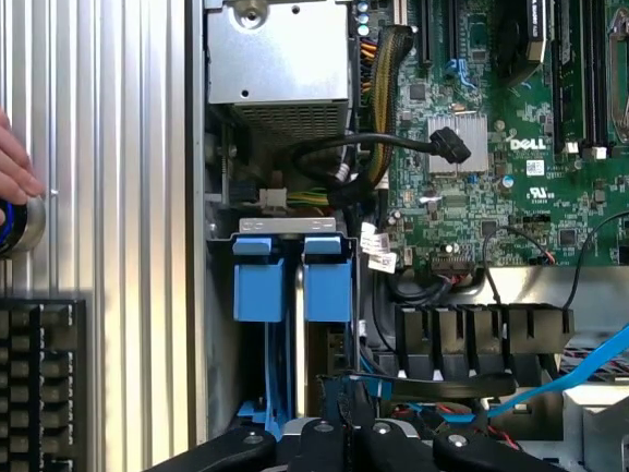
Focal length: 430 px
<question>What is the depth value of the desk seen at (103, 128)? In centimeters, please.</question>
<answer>36.6 centimeters</answer>
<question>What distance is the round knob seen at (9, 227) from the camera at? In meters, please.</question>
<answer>0.337 meters</answer>
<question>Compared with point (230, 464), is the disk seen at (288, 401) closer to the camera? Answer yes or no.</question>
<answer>no</answer>
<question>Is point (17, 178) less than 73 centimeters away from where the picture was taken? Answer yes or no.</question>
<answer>yes</answer>
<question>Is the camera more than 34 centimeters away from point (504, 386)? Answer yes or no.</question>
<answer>no</answer>
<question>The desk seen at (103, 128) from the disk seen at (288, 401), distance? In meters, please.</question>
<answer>0.287 meters</answer>
